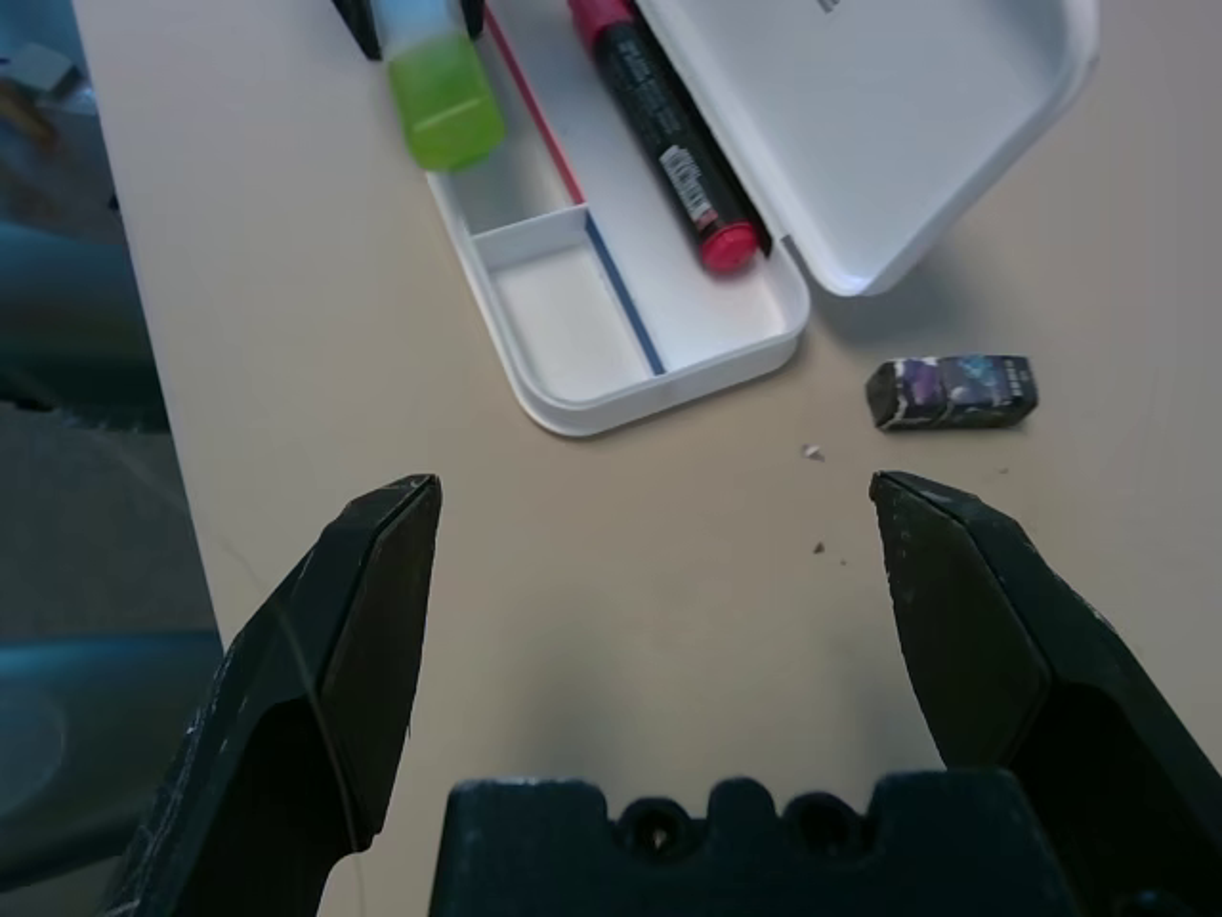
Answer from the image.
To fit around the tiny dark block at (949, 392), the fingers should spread 2.0 cm.
